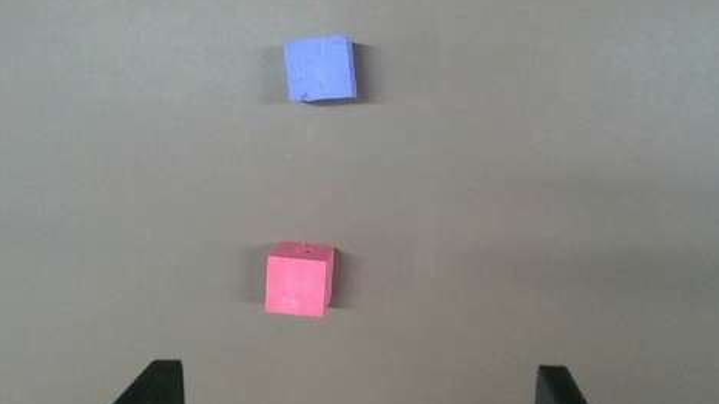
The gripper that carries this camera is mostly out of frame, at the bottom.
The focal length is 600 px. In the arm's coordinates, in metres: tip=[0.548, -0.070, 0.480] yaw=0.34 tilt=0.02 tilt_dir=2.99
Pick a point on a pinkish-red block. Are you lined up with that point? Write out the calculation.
Pinkish-red block: pixel (298, 267)
Going straight down, the gripper lands at: (396, 195)
Error right in the image ~ -0.098 m
Error up in the image ~ -0.065 m
Image right, in the arm's axes = (cos(yaw), sin(yaw)) = (cos(0.34), sin(0.34)) = (0.943, 0.333)
Image up, in the arm's axes = (-sin(yaw), cos(yaw)) = (-0.333, 0.943)
Move = error right * image right + error up * image up = -0.098 * (0.943, 0.333) + (-0.065) * (-0.333, 0.943) = (-0.071, -0.094) m
Target = tip + move = (0.548, -0.070) + (-0.071, -0.094) = (0.477, -0.164) m
Length of the move = sqrt((-0.071)**2 + (-0.094)**2) = 0.118 m
Lined up (within 0.02 m)? 0.118 >= 0.02, so no
